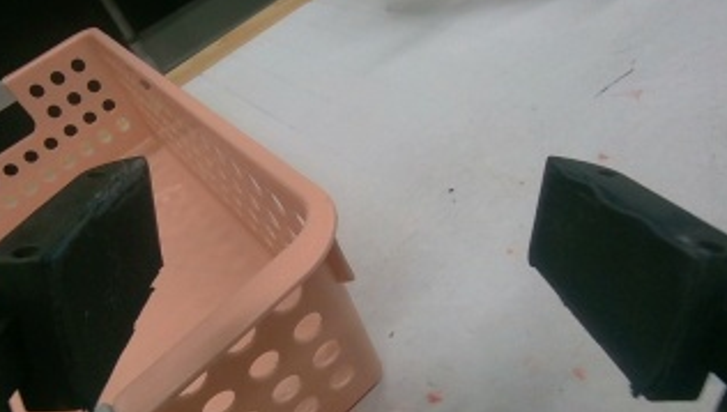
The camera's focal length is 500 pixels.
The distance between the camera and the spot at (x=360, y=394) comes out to 168 mm.
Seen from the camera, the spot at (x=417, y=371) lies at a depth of 173 mm.
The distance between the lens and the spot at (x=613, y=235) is 87 mm.
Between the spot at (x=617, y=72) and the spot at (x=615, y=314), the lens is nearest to the spot at (x=615, y=314).
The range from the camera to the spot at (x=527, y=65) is 278 mm.
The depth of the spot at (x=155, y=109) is 259 mm.
